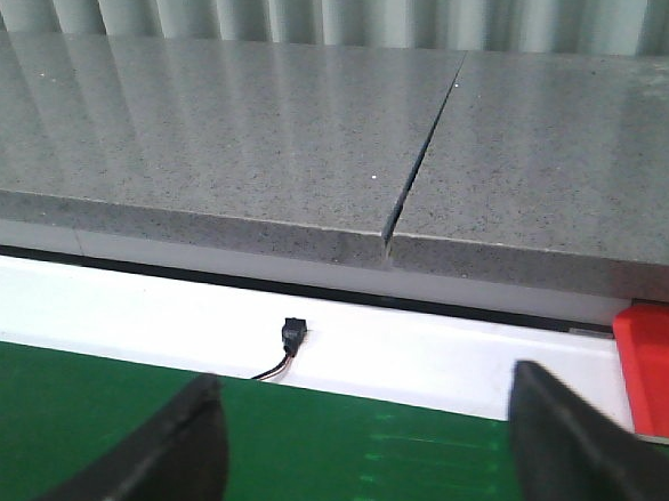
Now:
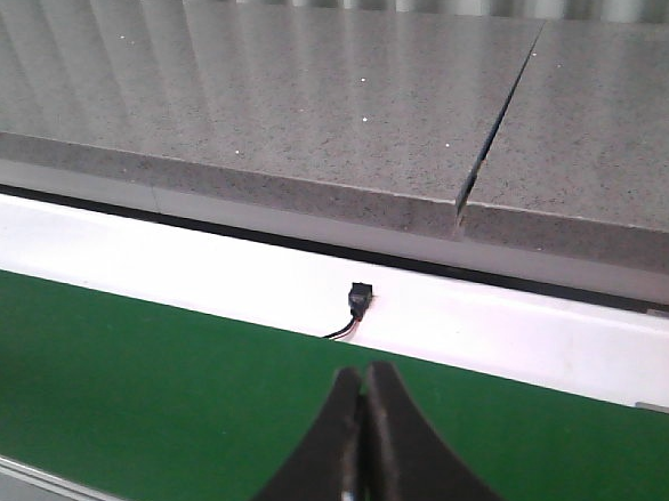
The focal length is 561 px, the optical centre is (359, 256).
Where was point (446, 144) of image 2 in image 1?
[373, 176]
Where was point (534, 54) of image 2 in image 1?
[456, 85]
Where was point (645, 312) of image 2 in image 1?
[567, 331]
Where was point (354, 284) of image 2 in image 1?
[287, 320]
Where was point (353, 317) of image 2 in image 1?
[286, 354]
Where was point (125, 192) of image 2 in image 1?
[45, 235]
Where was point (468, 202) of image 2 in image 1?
[394, 233]
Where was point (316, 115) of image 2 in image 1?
[244, 151]
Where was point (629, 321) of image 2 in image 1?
[553, 341]
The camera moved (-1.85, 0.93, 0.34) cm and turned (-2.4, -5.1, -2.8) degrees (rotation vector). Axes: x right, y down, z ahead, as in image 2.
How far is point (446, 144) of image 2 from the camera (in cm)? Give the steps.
In image 1: (373, 176)
Lens distortion: small
Corrected for the turn = (373, 176) rotated by (2.4, 5.1, 2.8) degrees = (428, 153)
Disparity in x = 428 - 446 = -18 px
Pixels from centre = 428 - 359 = 69 px
Depth = (focal length * move right - pixels from centre * move ahead) / disparity = (561 * (-1.85) - 69 * 0.34) / (-18) = (-1037.85 - 23.46) / (-18) = -1061.31 / (-18) = 59.0 cm
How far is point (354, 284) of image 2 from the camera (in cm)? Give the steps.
In image 1: (287, 320)
Lens distortion: small
Corrected for the turn = (287, 320) rotated by (2.4, 5.1, 2.8) degrees = (335, 294)
Disparity in x = 335 - 354 = -19 px
Pixels from centre = 335 - 359 = -24 px
Depth = (focal length * move right - pixels from centre * move ahead) / disparity = (561 * (-1.85) - (-24) * 0.34) / (-19) = (-1037.85 - (-8.16)) / (-19) = -1029.69 / (-19) = 54.2 cm
